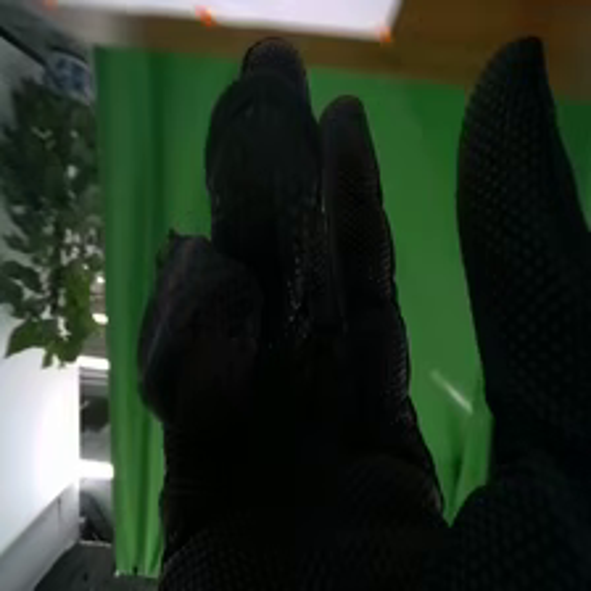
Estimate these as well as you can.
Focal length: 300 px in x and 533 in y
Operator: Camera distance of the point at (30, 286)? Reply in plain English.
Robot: The z-distance from the camera to the point at (30, 286) is 7.5ft.
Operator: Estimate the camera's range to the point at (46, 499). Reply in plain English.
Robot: The camera sees the point at (46, 499) at a depth of 8.8ft.
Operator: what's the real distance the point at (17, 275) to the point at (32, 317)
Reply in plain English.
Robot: The distance separating the point at (17, 275) and the point at (32, 317) is roughly 0.7ft.
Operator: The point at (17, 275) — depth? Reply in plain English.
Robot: The distance between the lens and the point at (17, 275) is 7.5ft.
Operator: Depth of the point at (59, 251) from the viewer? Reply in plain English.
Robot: The distance between the lens and the point at (59, 251) is 7.6ft.
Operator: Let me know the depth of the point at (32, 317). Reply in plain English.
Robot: The point at (32, 317) appears at a camera distance of 7.6ft.
